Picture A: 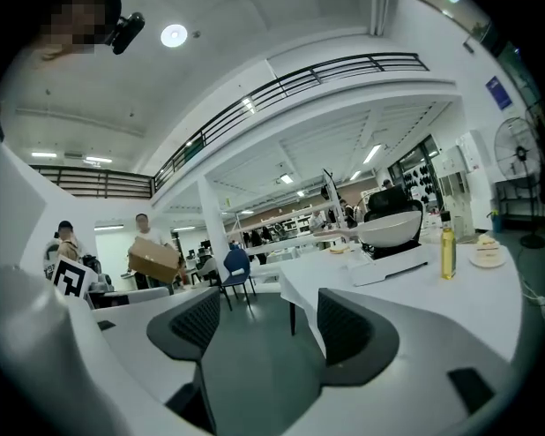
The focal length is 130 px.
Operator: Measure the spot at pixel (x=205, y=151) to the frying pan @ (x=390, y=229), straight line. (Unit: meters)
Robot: 2.9m
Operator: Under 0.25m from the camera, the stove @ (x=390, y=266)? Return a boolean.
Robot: false
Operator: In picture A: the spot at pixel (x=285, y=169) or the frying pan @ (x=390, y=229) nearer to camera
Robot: the frying pan @ (x=390, y=229)
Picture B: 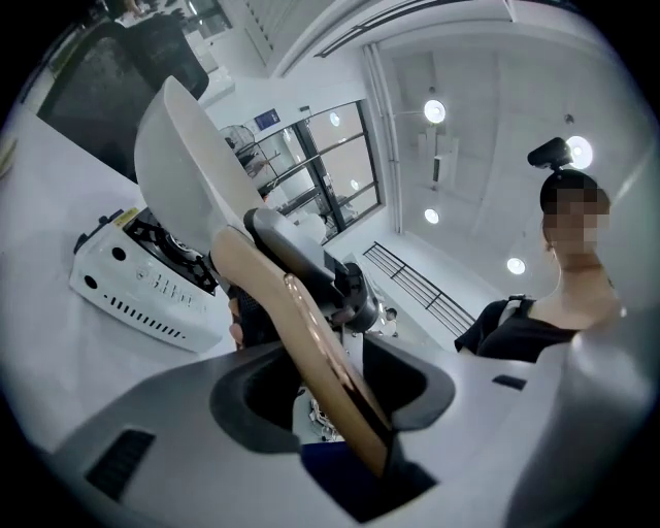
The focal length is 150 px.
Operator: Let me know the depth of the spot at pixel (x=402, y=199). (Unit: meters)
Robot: 5.4m
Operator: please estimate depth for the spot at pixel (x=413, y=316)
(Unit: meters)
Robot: 4.5m
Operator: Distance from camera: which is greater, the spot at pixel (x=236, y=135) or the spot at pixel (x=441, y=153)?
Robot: the spot at pixel (x=441, y=153)
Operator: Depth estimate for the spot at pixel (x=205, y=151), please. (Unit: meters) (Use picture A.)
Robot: 2.3m
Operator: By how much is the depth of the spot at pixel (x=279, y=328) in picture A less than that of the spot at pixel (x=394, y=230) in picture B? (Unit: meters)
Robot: 5.4m
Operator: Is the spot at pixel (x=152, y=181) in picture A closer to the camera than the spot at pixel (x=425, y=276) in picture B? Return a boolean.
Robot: true
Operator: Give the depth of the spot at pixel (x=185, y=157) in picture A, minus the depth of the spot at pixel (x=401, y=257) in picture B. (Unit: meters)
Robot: -2.7m
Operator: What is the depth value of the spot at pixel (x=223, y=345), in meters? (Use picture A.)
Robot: 1.0m
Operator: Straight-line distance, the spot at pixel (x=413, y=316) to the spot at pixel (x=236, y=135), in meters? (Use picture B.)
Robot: 6.4m
